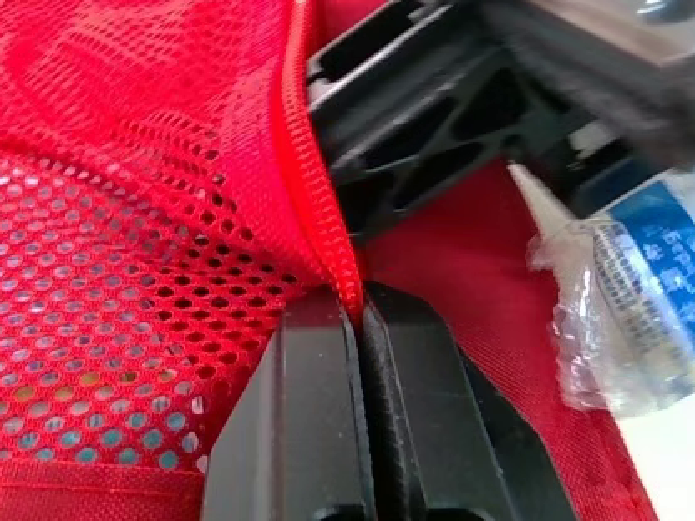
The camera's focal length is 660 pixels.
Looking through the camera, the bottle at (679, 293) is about 10.7 cm away.
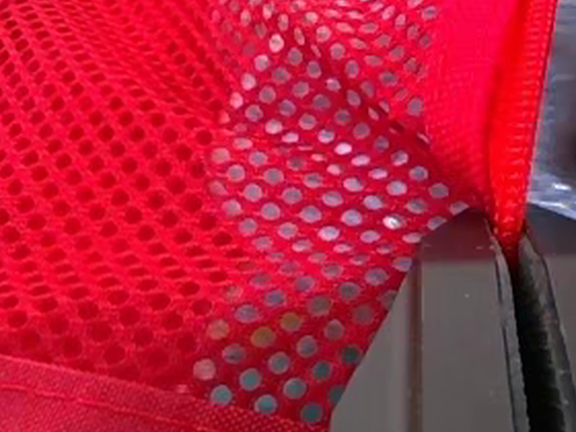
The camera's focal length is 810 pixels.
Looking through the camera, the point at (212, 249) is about 11.4 cm away.
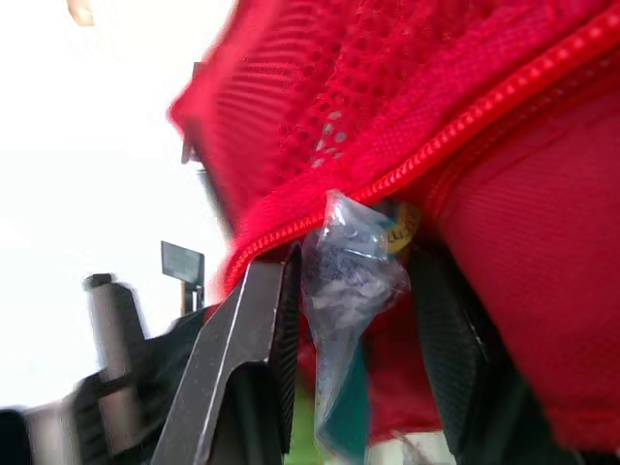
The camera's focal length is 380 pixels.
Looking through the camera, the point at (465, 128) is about 5.7 cm away.
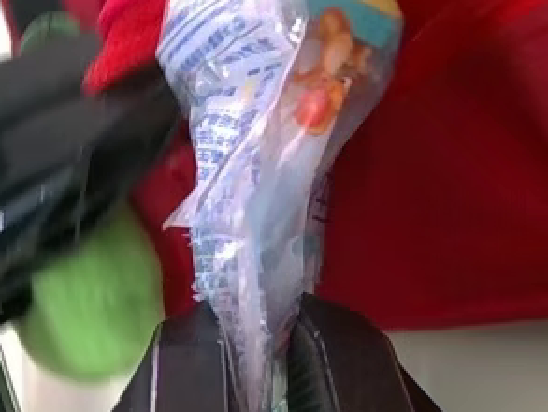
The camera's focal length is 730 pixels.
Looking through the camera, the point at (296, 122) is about 8.3 cm away.
